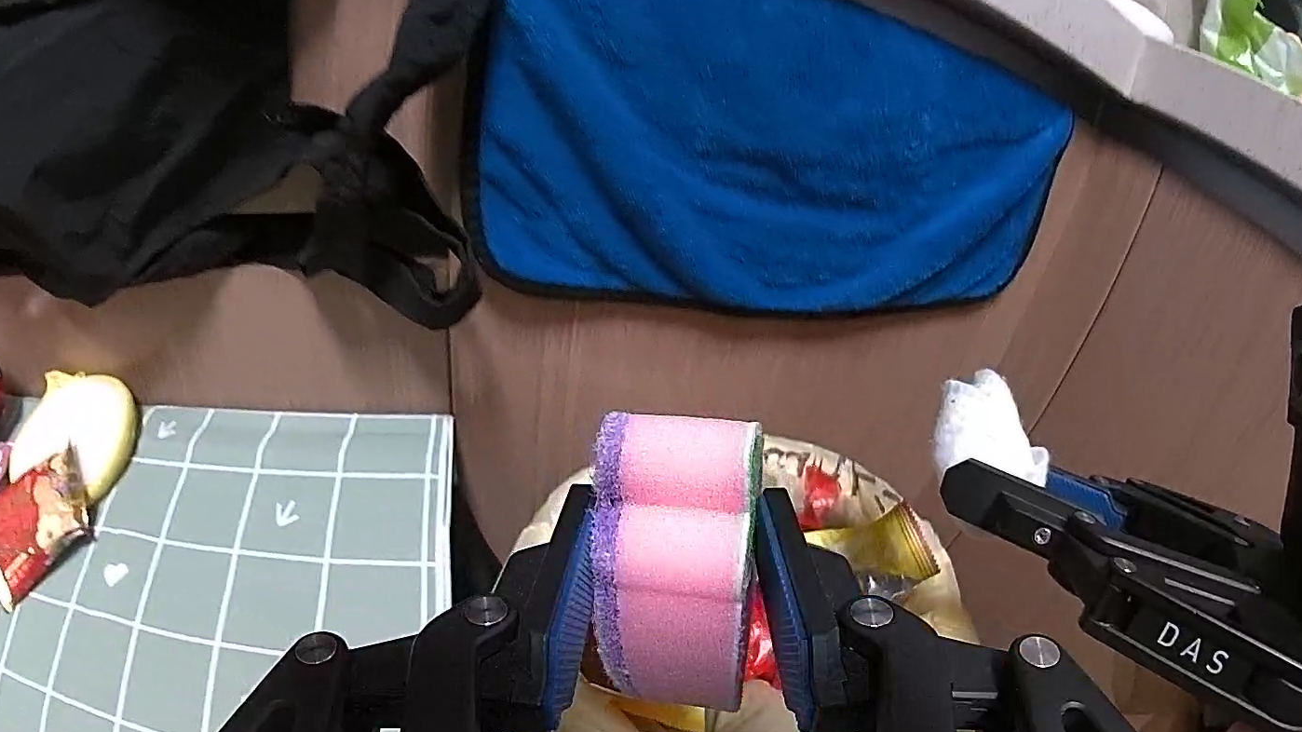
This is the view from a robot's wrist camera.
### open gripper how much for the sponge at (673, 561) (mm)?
I'd put it at 29 millimetres.

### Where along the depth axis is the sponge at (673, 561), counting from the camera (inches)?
I'd say 3.8 inches.

